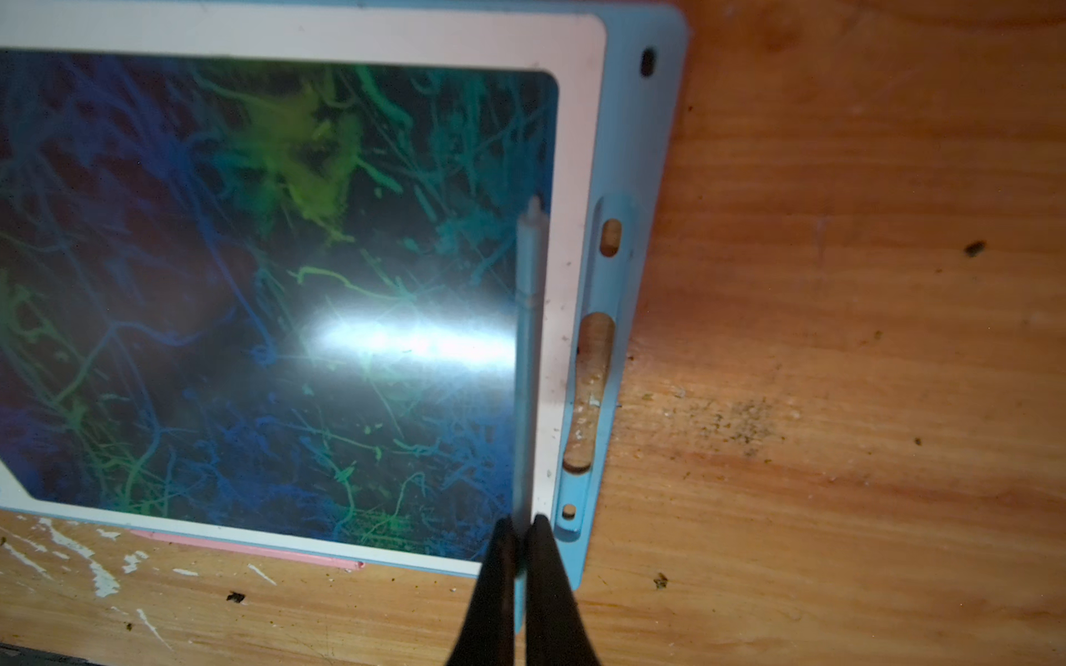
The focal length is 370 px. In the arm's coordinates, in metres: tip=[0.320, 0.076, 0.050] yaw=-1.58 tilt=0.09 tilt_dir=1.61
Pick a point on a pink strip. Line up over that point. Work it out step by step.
Pink strip: at (248, 549)
Where the gripper would land: (535, 440)
Offset right in the picture ≈ -0.135 m
Offset up in the picture ≈ -0.082 m
Picture right, in the arm's axes = (cos(yaw), sin(yaw)) = (cos(-1.58), sin(-1.58)) = (-0.009, -1.000)
Picture up, in the arm's axes = (-sin(yaw), cos(yaw)) = (1.000, -0.009)
Move = offset right × picture right + offset up × picture up = -0.135 × (-0.009, -1.000) + (-0.082) × (1.000, -0.009) = (-0.081, 0.136) m
Goal = tip + move = (0.320, 0.076) + (-0.081, 0.136) = (0.239, 0.212) m
Length of the move = √((-0.081)² + 0.136²) = 0.158 m
Lined up to begin with (within 0.02 m)? 0.158 ≥ 0.02, so no
